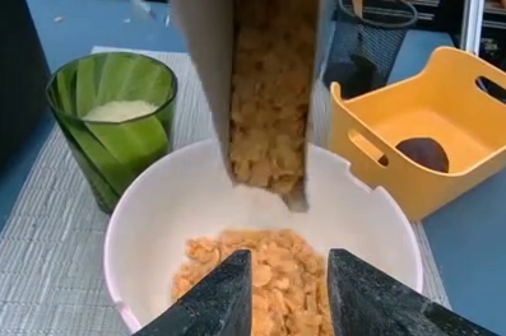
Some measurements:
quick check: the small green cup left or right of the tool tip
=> Left
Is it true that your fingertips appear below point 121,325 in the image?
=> No
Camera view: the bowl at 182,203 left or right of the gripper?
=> Left
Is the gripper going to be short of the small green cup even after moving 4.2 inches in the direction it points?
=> Yes
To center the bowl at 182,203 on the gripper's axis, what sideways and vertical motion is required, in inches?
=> 2.5 inches to the left; 1.8 inches down
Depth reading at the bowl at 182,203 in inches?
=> 11.7 inches
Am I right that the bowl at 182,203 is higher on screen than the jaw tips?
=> Yes
